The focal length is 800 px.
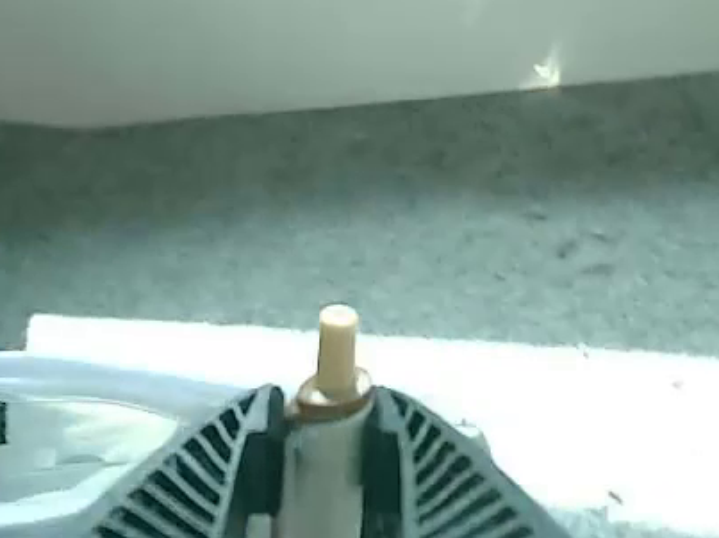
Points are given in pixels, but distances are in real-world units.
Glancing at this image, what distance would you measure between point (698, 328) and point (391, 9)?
274 mm

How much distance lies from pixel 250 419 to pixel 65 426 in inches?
4.65

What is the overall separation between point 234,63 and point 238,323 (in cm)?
21.8

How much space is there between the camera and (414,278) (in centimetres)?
43.6

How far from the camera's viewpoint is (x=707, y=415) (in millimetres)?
327

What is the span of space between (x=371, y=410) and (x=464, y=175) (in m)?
0.368

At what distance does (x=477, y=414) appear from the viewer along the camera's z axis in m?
0.365

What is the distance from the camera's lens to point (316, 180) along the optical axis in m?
0.528

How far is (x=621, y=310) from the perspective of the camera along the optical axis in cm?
37.5

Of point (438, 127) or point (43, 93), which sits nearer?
point (438, 127)

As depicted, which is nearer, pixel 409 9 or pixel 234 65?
pixel 409 9

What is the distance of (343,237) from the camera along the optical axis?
1.577 ft

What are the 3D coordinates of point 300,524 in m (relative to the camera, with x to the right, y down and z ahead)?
(-0.009, 0.041, 0.129)

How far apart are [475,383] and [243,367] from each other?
132mm

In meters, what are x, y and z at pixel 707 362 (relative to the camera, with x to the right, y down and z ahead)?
(0.148, 0.040, 0.343)

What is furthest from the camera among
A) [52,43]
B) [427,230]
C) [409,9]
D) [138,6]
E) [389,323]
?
[52,43]

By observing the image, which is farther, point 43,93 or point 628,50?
point 43,93

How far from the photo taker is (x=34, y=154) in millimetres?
696

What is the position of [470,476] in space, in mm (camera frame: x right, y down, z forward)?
(14, 27, 104)

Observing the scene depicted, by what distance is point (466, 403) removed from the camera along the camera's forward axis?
371mm

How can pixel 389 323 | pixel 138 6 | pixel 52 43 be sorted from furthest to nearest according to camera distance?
1. pixel 52 43
2. pixel 138 6
3. pixel 389 323

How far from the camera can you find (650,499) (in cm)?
31.3

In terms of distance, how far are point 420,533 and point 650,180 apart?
368 millimetres
